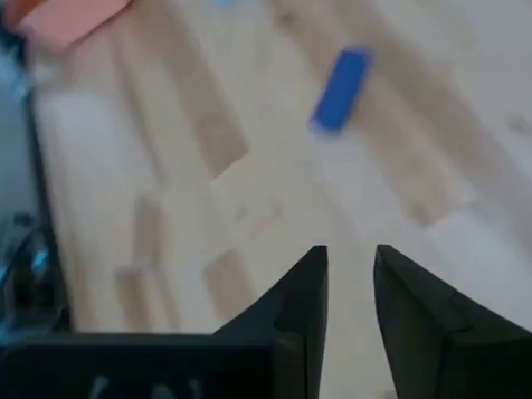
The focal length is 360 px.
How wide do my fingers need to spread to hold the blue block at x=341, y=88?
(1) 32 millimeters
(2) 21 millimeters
(1) 32 millimeters
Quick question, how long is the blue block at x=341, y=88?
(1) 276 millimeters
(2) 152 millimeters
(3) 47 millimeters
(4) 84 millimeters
(4) 84 millimeters
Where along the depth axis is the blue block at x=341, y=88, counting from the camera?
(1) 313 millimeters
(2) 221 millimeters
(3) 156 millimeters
(1) 313 millimeters
